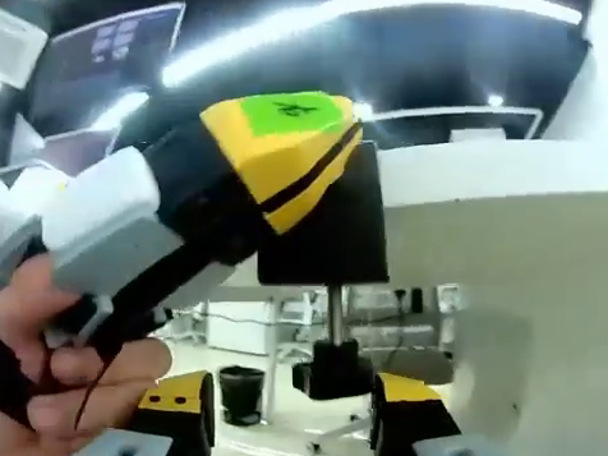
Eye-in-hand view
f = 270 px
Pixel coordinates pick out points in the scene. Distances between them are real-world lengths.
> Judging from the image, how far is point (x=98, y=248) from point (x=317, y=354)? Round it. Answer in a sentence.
I'd say 0.08 meters.
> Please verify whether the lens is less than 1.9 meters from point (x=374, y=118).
Nope.
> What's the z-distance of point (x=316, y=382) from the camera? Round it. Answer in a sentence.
I'd say 0.09 meters.
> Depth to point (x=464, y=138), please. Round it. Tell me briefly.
Approximately 2.86 meters.
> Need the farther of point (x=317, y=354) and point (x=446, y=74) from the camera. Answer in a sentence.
Point (x=446, y=74) is farther.
